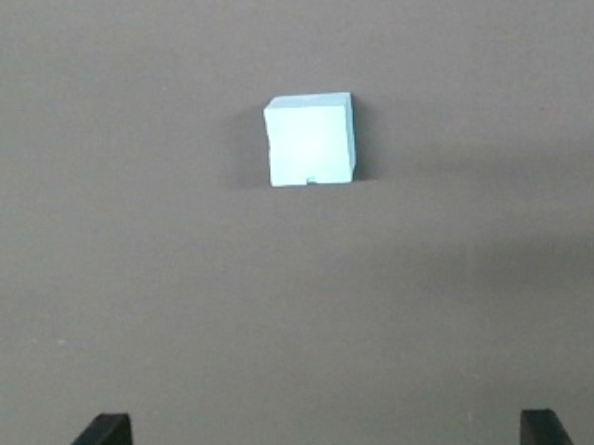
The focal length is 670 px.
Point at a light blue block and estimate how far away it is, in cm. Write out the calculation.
Pixel: (310, 141)
Opposite edges: (267, 143), (354, 137)
Size in pixels = √((354 - 267)² + (143 - 137)²) = 87 px
True size ≈ 6.5 cm
Depth = focal length × true size / size in pixels = 670 × 6.5 / 87 = 50.1 cm
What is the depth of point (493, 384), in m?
0.62
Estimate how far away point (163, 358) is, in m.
0.62
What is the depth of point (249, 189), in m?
0.57
